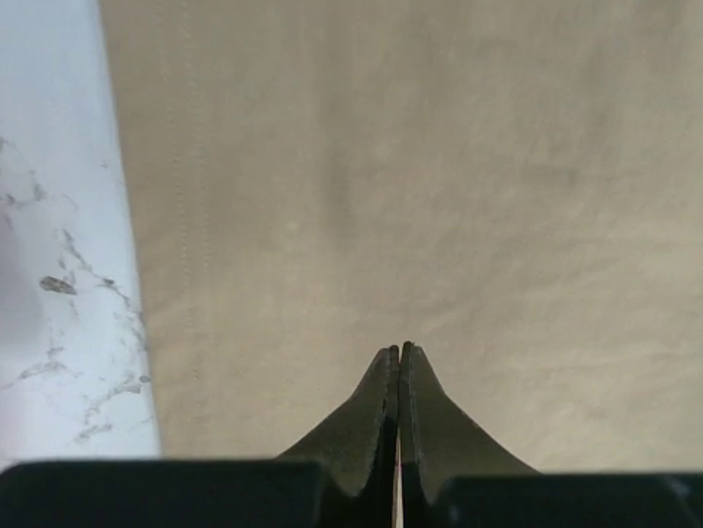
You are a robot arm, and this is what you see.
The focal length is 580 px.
Prompt: Give me the depth of point <135, 449>.
Response: Depth: 23.3 cm.

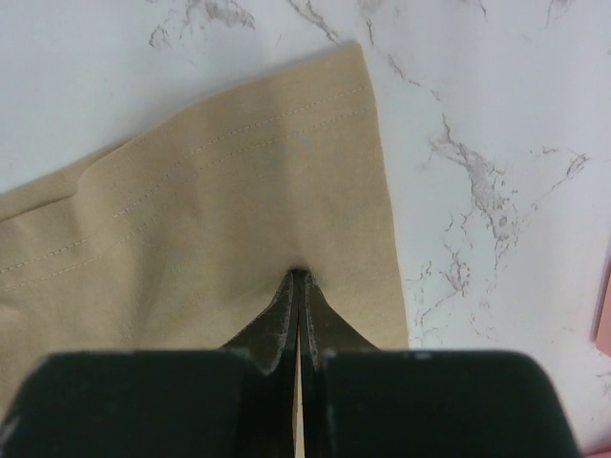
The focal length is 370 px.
Prompt: Give me the depth of point <448, 322>.
Response: Depth: 18.2 cm.

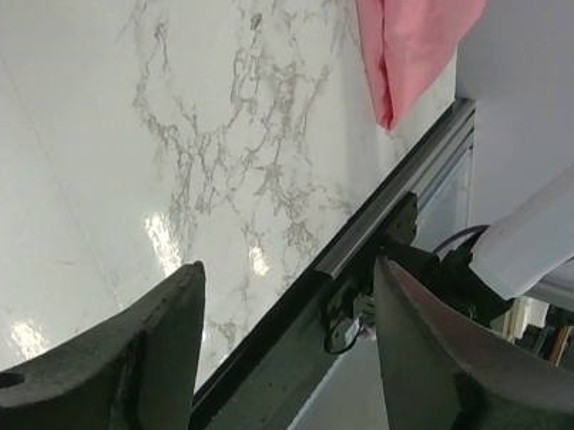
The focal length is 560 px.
Prompt: Give me the depth of point <187, 83>.
Response: Depth: 31.7 cm.

